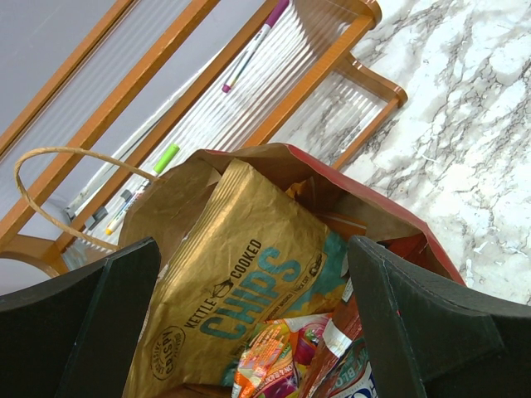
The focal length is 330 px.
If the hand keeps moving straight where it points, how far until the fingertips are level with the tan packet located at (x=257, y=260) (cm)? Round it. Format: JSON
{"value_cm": 7}
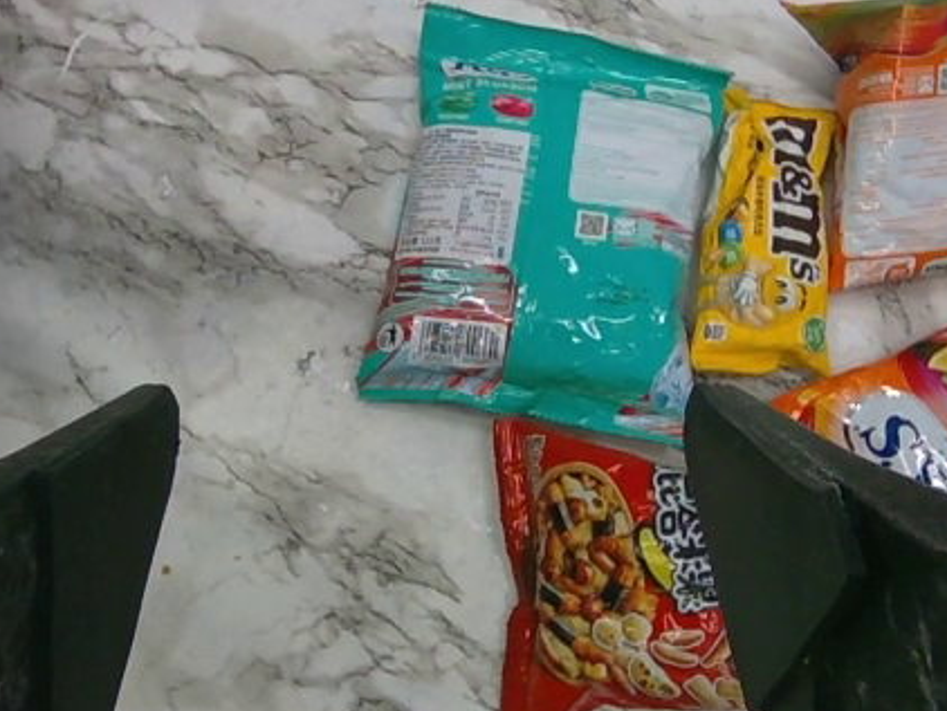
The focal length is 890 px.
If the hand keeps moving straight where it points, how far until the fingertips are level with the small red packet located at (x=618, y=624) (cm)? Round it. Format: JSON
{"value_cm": 2}
